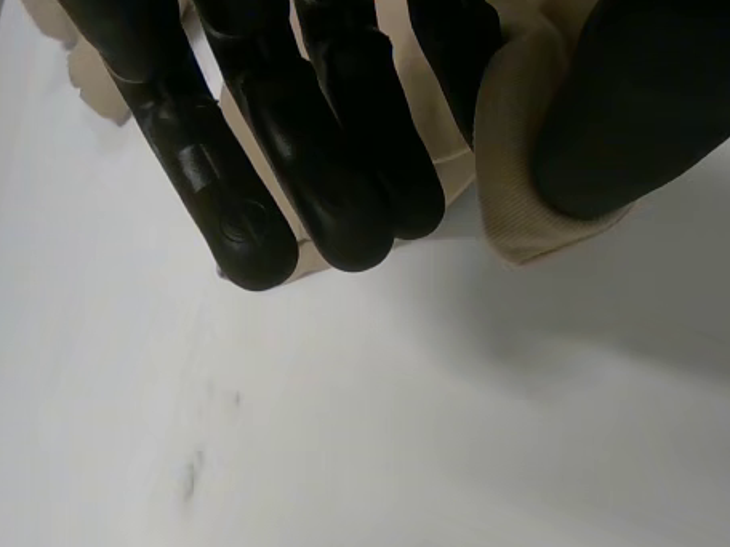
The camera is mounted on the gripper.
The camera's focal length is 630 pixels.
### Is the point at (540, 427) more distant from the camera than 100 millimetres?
Yes

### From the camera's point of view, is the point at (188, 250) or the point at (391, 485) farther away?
point at (188, 250)

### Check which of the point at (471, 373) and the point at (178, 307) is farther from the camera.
point at (178, 307)

